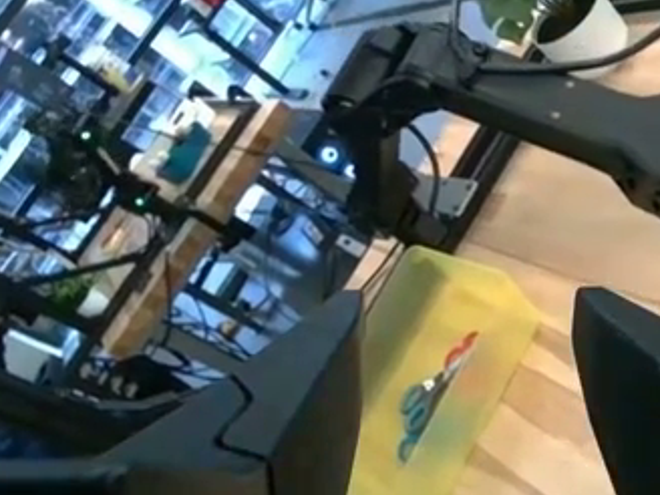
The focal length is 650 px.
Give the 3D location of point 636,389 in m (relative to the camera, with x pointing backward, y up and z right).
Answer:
(-0.085, -0.019, 0.041)

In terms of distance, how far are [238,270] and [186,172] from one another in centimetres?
119.3

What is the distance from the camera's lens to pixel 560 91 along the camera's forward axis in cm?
38.2

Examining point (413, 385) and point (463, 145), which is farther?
point (463, 145)

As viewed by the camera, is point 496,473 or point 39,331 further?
point 39,331

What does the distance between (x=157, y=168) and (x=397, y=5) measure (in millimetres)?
2395

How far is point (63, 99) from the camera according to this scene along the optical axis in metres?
3.13

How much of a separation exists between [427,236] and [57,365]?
1.44 meters

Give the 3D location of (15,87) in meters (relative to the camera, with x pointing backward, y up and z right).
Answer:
(-3.125, 0.727, -1.403)

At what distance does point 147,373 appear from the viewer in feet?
6.29

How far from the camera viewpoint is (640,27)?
0.73 meters

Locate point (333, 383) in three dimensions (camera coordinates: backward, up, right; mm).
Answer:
(-82, -16, 1)

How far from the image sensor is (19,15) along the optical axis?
4320 millimetres

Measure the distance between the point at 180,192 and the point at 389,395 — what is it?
1343mm

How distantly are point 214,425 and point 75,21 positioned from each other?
4.83m

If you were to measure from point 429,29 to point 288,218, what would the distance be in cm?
260.9

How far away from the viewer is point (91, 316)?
1.85m

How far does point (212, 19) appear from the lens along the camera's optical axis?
14.355 ft

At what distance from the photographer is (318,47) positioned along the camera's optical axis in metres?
4.56

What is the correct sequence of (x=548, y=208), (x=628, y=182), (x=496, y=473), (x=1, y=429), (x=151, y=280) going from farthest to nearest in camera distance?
(x=151, y=280)
(x=548, y=208)
(x=1, y=429)
(x=496, y=473)
(x=628, y=182)

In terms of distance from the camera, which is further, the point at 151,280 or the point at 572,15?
the point at 151,280

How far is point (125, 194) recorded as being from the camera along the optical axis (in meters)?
1.95

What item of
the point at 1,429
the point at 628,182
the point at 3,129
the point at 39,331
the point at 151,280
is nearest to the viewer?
the point at 628,182
